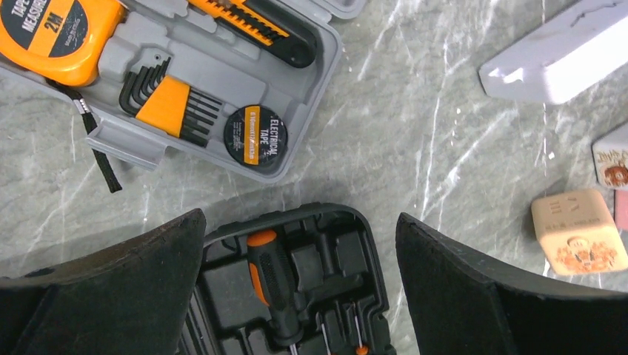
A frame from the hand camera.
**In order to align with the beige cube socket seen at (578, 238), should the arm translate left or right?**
right

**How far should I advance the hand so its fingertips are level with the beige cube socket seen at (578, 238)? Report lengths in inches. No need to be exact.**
2

